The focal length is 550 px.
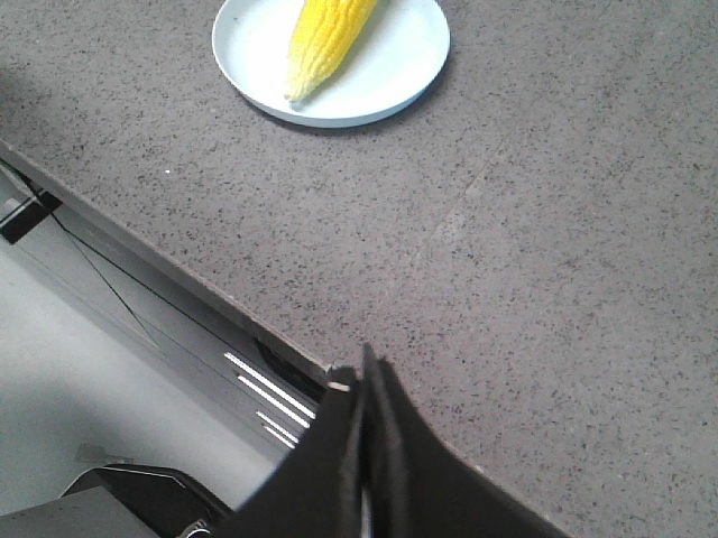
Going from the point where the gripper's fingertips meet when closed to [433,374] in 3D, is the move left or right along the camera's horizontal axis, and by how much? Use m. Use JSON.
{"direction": "right", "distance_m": 0.042}

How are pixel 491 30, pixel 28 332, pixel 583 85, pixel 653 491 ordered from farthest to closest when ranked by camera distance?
pixel 28 332 > pixel 491 30 > pixel 583 85 > pixel 653 491

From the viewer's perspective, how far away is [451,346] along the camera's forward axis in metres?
0.326

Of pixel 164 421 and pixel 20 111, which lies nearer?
pixel 20 111

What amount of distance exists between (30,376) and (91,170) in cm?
99.1

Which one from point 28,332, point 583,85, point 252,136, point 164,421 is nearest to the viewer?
point 252,136

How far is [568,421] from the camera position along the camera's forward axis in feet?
1.002

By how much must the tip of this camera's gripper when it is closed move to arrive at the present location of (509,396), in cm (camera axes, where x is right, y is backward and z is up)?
(8.4, -19.5, -4.7)

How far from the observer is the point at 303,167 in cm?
39.1

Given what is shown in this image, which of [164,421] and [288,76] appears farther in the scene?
[164,421]

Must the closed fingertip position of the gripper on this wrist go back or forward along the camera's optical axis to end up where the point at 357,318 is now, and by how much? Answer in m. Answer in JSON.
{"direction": "forward", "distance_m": 0.217}

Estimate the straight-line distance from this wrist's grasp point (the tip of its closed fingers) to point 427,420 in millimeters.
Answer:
200

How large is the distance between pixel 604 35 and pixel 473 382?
33.1cm

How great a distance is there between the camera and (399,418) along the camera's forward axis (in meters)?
0.089

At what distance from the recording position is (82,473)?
3.553 ft

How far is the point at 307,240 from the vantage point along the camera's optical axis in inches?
14.20

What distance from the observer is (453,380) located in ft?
1.035

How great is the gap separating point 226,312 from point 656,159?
321mm

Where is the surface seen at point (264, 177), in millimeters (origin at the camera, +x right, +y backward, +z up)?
(-64, -386, 55)

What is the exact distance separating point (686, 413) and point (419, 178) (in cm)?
21.3

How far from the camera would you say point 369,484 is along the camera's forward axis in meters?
0.094

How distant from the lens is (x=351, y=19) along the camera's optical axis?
0.414 m

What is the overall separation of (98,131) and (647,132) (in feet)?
1.323

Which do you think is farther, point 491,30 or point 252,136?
point 491,30

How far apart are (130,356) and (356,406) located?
121.9cm

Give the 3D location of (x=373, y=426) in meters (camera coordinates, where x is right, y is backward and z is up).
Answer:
(0.003, -0.089, -0.028)

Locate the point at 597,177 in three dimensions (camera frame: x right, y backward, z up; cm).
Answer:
(17.0, -39.1, 5.5)
